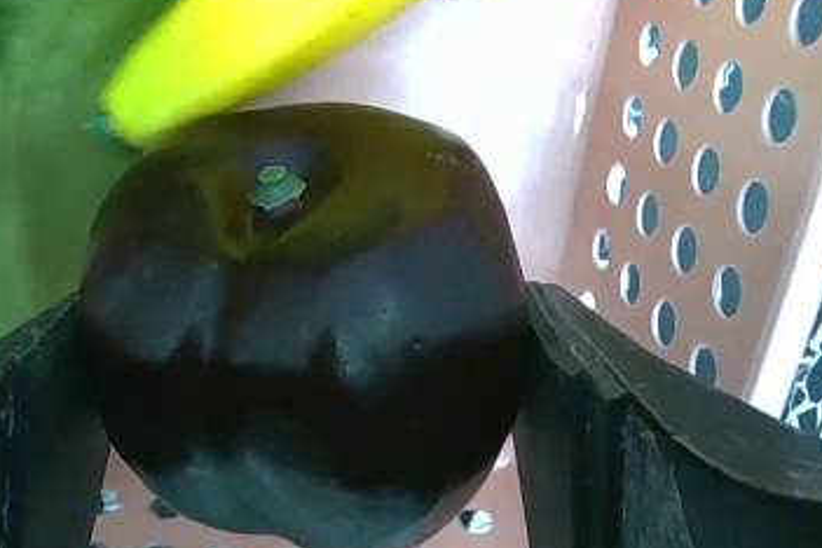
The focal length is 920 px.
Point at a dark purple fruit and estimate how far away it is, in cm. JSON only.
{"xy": [303, 284], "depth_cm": 10.6}
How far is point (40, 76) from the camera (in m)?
0.148
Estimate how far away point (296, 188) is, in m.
0.117
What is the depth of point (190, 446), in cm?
11.1
